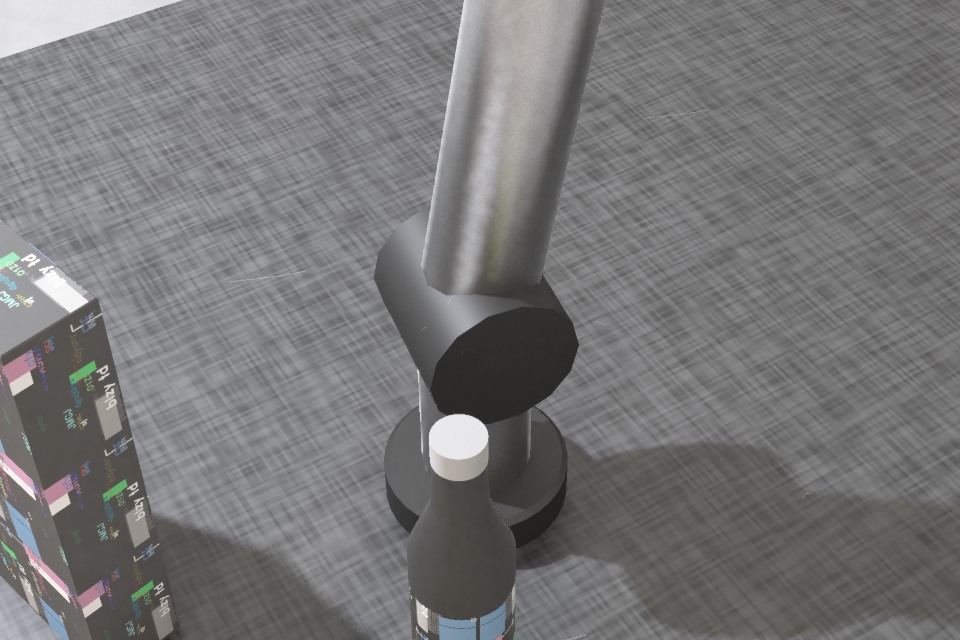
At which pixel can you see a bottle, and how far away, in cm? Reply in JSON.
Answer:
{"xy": [461, 544], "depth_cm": 81.4}

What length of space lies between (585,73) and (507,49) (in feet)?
0.165

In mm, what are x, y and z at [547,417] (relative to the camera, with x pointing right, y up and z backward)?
(46, -66, -1055)

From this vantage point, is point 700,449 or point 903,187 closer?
point 700,449

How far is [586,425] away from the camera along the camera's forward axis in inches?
43.07

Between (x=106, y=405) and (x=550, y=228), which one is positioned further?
(x=550, y=228)

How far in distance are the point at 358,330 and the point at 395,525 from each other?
0.610 ft

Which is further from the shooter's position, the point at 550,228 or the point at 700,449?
the point at 700,449

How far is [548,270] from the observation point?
1.207 metres

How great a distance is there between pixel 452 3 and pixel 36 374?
79.7 centimetres

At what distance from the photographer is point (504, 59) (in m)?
0.783

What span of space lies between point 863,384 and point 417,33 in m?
0.555

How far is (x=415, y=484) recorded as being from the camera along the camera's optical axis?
39.86 inches

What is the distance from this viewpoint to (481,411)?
3.027ft

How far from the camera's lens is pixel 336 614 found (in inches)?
38.71

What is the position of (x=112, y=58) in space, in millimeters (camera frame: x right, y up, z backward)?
(-333, 237, -1411)

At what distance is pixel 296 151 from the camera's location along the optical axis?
1.314m

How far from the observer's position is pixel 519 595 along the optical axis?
0.993 m
